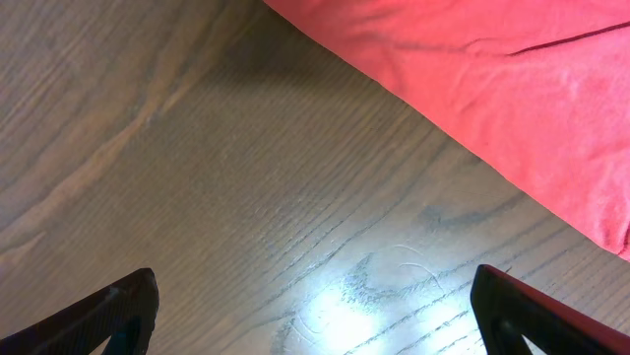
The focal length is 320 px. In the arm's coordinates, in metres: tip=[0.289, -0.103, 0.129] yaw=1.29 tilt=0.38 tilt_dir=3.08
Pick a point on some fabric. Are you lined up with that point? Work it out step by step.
Fabric: pixel (506, 67)
Where the gripper would land: (329, 213)
Error right in the image ≈ 0.117 m
Error up in the image ≈ 0.101 m
Image right, in the arm's axes = (cos(yaw), sin(yaw)) = (cos(1.29), sin(1.29)) = (0.277, 0.961)
Image up, in the arm's axes = (-sin(yaw), cos(yaw)) = (-0.961, 0.277)
Move = error right × image right + error up × image up = 0.117 × (0.277, 0.961) + 0.101 × (-0.961, 0.277) = (-0.065, 0.140) m
Goal = tip + move = (0.289, -0.103) + (-0.065, 0.140) = (0.224, 0.037) m
Length of the move = √((-0.065)² + 0.140²) = 0.154 m
Lined up (within 0.02 m)? 0.154 ≥ 0.02, so no
